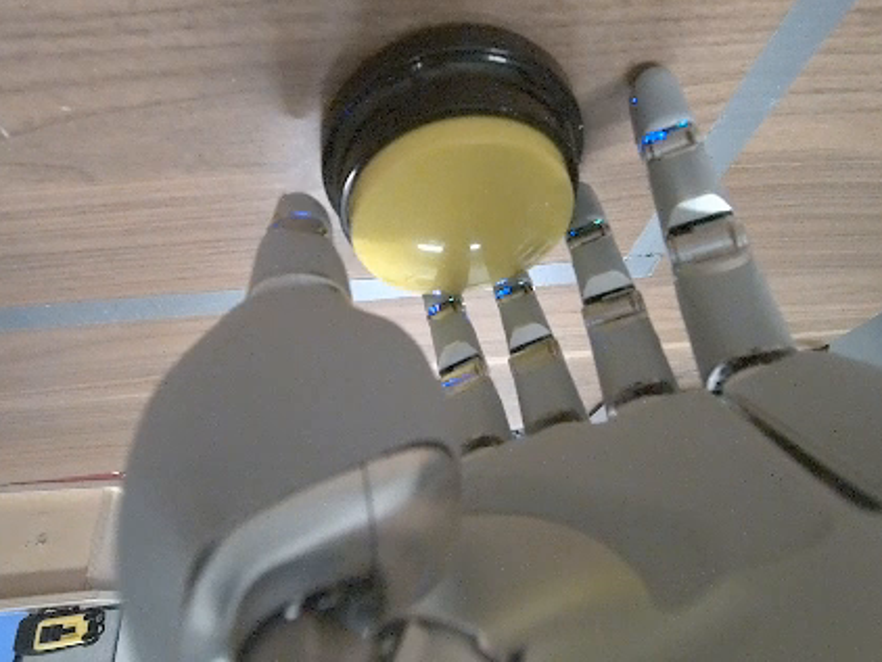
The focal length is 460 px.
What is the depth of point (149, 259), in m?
0.190
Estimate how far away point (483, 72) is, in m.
0.116
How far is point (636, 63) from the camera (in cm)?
14.1
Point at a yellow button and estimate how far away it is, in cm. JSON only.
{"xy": [462, 191], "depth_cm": 12.1}
